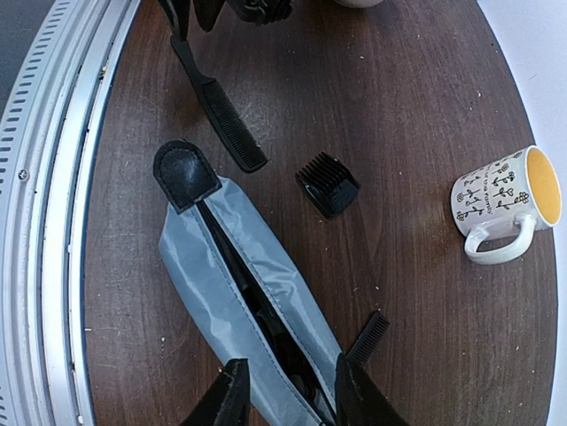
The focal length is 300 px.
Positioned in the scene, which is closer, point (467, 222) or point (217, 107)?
point (217, 107)

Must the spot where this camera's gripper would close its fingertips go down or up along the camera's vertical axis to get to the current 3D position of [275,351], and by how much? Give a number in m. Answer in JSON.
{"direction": "down", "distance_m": 0.029}

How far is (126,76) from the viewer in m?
0.259

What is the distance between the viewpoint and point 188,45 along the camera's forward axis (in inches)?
11.19

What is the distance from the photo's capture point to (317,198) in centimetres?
27.6

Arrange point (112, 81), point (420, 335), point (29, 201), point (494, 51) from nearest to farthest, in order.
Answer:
1. point (29, 201)
2. point (112, 81)
3. point (420, 335)
4. point (494, 51)

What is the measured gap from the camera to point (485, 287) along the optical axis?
1.074ft

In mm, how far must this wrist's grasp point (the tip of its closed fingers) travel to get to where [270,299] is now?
77

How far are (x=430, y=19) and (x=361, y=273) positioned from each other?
1.541ft

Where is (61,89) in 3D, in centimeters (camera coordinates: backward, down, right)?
(-23.5, -12.7, -23.6)

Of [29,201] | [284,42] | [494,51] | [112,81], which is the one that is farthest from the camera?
[494,51]

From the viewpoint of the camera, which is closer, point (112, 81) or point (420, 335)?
point (112, 81)

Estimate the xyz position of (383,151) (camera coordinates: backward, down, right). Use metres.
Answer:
(-0.321, -0.066, 0.107)

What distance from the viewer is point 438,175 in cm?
33.9

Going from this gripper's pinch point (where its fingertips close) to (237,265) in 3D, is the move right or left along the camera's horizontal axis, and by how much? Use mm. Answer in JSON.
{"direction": "left", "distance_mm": 30}

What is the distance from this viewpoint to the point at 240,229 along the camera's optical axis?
16.4 cm

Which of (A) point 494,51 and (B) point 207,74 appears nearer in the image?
(B) point 207,74

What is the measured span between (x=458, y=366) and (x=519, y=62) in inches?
25.78

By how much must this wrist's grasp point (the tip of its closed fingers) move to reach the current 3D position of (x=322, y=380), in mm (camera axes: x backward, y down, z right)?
(-70, 48, 19)

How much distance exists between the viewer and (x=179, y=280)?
0.520 feet

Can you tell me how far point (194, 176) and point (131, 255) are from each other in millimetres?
122

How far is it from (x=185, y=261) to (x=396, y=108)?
307mm

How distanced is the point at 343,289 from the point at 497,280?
9.67 inches

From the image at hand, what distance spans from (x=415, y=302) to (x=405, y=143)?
182 millimetres

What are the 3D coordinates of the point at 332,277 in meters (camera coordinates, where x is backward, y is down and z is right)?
(-0.274, 0.062, 0.042)

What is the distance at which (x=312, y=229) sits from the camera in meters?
0.279

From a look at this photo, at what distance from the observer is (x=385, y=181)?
313mm
